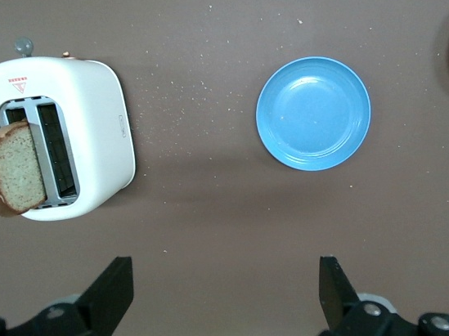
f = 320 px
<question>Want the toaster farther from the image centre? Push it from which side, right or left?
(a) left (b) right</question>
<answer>(b)</answer>
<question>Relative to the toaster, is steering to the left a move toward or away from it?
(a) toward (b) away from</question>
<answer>(a)</answer>
